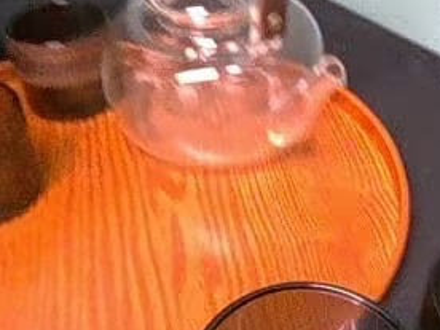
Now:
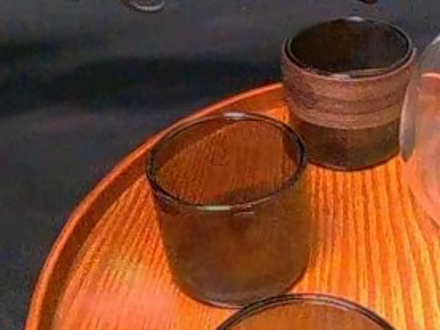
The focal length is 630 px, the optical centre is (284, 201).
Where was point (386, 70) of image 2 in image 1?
[90, 38]
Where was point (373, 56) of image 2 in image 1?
[80, 27]
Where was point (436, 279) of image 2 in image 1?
[139, 185]
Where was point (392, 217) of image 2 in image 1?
[109, 149]
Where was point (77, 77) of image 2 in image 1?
out of view
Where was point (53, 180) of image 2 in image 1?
out of view
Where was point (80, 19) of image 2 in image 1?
out of view
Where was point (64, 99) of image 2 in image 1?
out of view
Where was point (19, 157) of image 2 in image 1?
out of view
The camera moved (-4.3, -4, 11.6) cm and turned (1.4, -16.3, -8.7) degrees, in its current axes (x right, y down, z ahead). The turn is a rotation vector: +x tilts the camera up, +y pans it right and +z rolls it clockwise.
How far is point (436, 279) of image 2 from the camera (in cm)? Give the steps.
Match in image 1: (139, 185)
Lens distortion: small
Without the rotation = (139, 185) rotated by (-1.4, 16.3, 8.7) degrees = (323, 193)
Disparity in x = 323 − 436 = -113 px
Pixels from centre = 323 − 284 = 39 px
Depth = (focal length × move right − pixels from centre × move ahead) ÷ disparity = (630 × (-4.3) − 39 × 11.6) ÷ (-113) = (-2709 − 452.4) ÷ (-113) = -3161.4 ÷ (-113) = 28.0 cm
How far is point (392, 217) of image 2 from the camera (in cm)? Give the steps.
Match in image 1: (109, 149)
Lens distortion: small
Without the rotation = (109, 149) rotated by (-1.4, 16.3, 8.7) degrees = (300, 154)
Disparity in x = 300 − 392 = -92 px
Pixels from centre = 300 − 284 = 16 px
Depth = (focal length × move right − pixels from centre × move ahead) ÷ disparity = (630 × (-4.3) − 16 × 11.6) ÷ (-92) = (-2709 − 185.6) ÷ (-92) = -2894.6 ÷ (-92) = 31.5 cm
